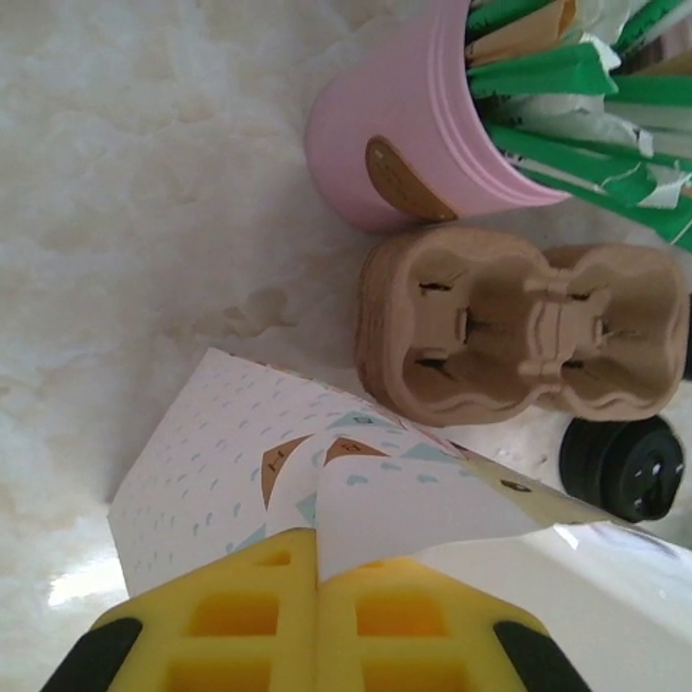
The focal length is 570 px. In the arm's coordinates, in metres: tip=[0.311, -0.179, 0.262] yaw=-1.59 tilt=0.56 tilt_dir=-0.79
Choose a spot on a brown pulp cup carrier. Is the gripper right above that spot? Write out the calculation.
Brown pulp cup carrier: pixel (481, 325)
Spot straight below the gripper: (142, 385)
Error right in the picture: about 0.190 m
Error up in the picture: about 0.034 m
Picture right, in the arm's axes = (cos(yaw), sin(yaw)) = (cos(-1.59), sin(-1.59)) = (-0.019, -1.000)
Picture up, in the arm's axes = (-sin(yaw), cos(yaw)) = (1.000, -0.019)
Move = error right * picture right + error up * picture up = 0.190 * (-0.019, -1.000) + 0.034 * (1.000, -0.019) = (0.030, -0.191) m
Target = tip + move = (0.311, -0.179) + (0.030, -0.191) = (0.341, -0.370) m
Distance to move = sqrt(0.030^2 + (-0.191)^2) = 0.193 m
Lined up (within 0.02 m)? 0.193 >= 0.02, so no
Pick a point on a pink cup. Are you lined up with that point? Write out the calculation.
Pink cup: pixel (400, 152)
Spot straight below the gripper: (142, 385)
Error right in the picture: about 0.102 m
Error up in the picture: about 0.113 m
Picture right, in the arm's axes = (cos(yaw), sin(yaw)) = (cos(-1.59), sin(-1.59)) = (-0.019, -1.000)
Picture up, in the arm's axes = (-sin(yaw), cos(yaw)) = (1.000, -0.019)
Move = error right * picture right + error up * picture up = 0.102 * (-0.019, -1.000) + 0.113 * (1.000, -0.019) = (0.111, -0.104) m
Target = tip + move = (0.311, -0.179) + (0.111, -0.104) = (0.422, -0.283) m
Distance to move = sqrt(0.111^2 + (-0.104)^2) = 0.152 m
Lined up (within 0.02 m)? 0.152 >= 0.02, so no
